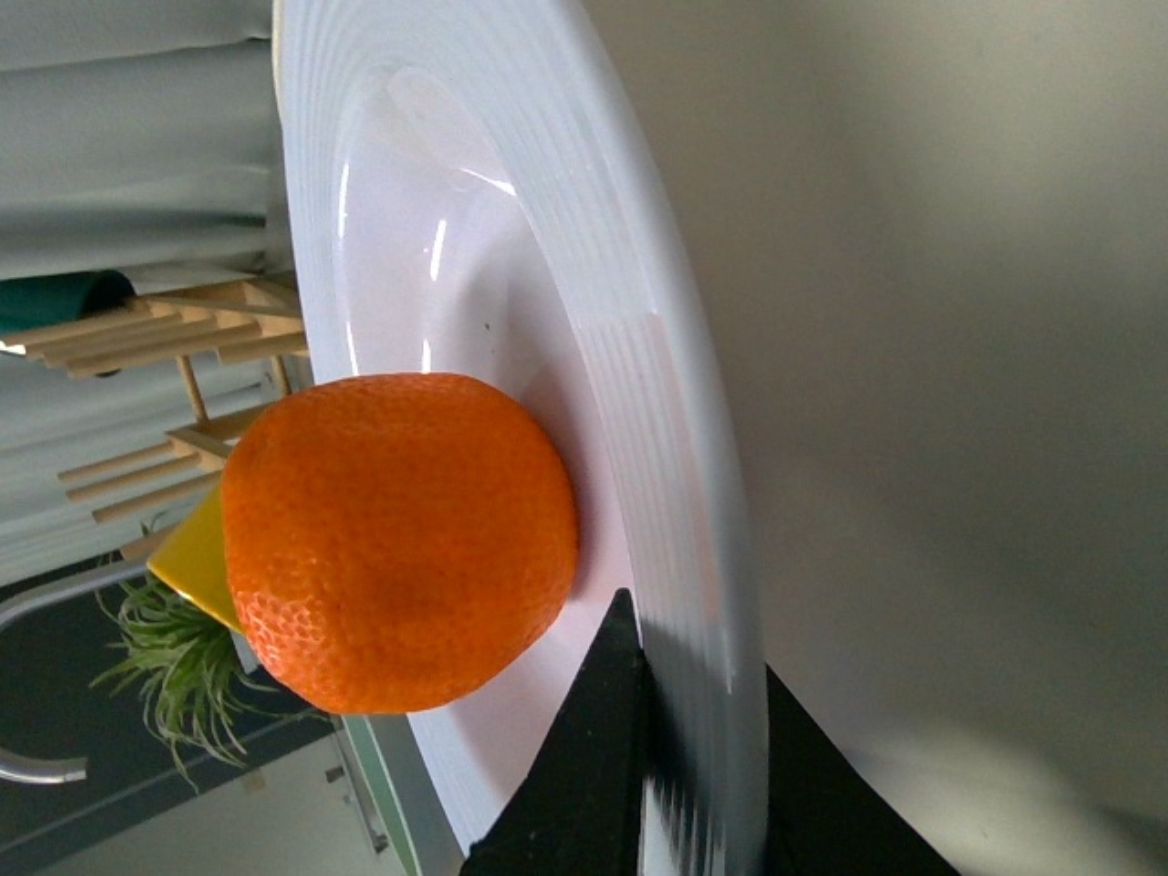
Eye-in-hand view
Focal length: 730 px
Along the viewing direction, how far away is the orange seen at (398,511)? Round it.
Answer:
Somewhere near 5 in.
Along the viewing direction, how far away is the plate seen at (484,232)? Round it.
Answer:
Somewhere near 6 in.
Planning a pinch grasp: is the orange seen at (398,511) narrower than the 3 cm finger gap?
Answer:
no
